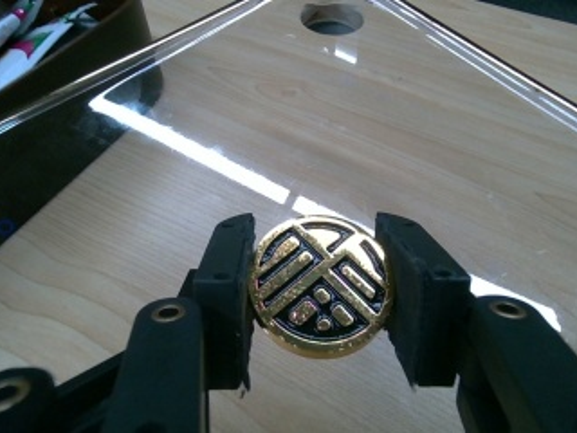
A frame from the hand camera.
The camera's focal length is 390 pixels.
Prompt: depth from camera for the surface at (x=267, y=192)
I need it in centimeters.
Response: Its depth is about 21.3 cm.

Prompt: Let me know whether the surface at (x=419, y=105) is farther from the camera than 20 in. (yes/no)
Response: no

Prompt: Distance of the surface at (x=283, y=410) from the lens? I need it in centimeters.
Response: Estimated at 15.3 cm.

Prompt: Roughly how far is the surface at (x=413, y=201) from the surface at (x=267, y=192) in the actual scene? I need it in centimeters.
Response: My estimate is 7.9 cm.

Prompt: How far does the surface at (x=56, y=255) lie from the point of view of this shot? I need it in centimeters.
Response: It's about 18.9 cm away.

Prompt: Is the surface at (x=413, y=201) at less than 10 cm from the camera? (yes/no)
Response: no

